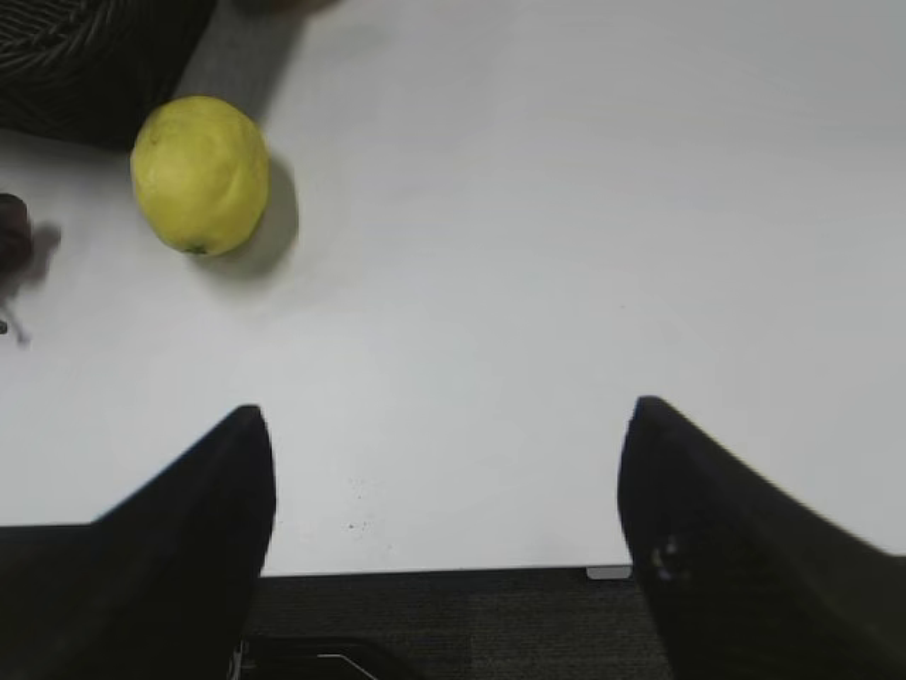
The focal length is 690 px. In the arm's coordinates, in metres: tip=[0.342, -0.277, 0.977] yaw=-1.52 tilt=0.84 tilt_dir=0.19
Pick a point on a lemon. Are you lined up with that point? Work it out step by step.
Lemon: at (200, 172)
Spot straight below the gripper: (510, 550)
Offset right in the picture ≈ -0.134 m
Offset up in the picture ≈ 0.165 m
Picture right, in the arm's axes = (cos(yaw), sin(yaw)) = (cos(-1.52), sin(-1.52)) = (0.051, -0.999)
Picture up, in the arm's axes = (-sin(yaw), cos(yaw)) = (0.999, 0.051)
Move = offset right * picture right + offset up * picture up = -0.134 * (0.051, -0.999) + 0.165 * (0.999, 0.051) = (0.158, 0.142) m
New position = tip + move = (0.342, -0.277) + (0.158, 0.142) = (0.500, -0.135) m
Length of the move = sqrt(0.158^2 + 0.142^2) = 0.212 m
Lined up (within 0.02 m)? 0.212 >= 0.02, so no
